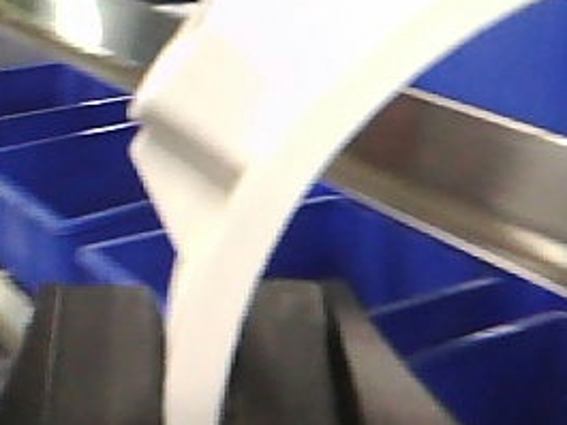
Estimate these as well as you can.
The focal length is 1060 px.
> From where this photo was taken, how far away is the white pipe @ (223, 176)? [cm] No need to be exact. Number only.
9
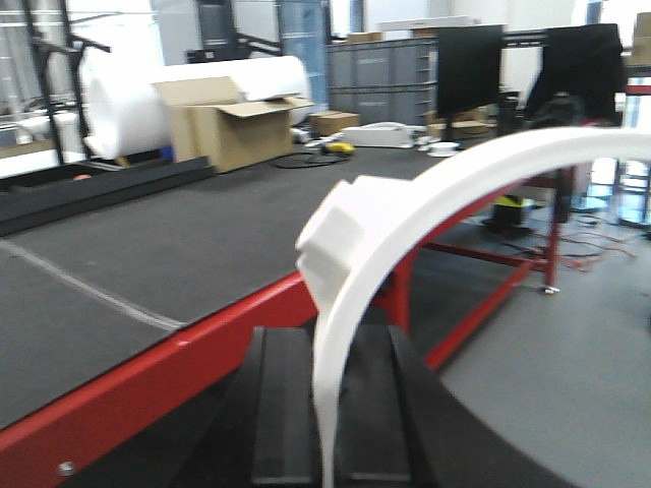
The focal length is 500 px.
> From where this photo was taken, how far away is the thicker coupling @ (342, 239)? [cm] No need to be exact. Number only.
10
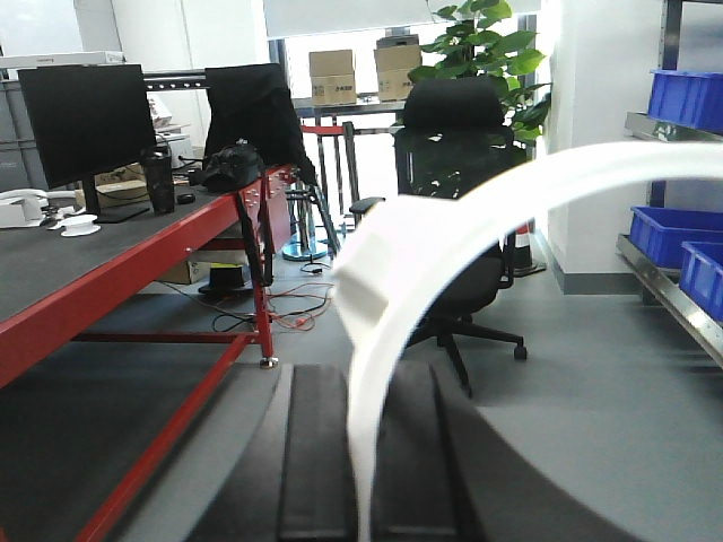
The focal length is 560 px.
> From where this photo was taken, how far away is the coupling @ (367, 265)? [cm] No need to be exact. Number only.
10
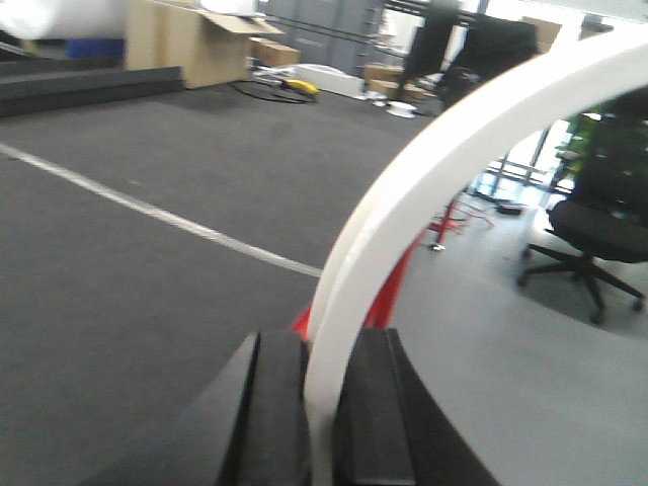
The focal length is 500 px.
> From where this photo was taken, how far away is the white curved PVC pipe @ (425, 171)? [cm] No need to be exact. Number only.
9
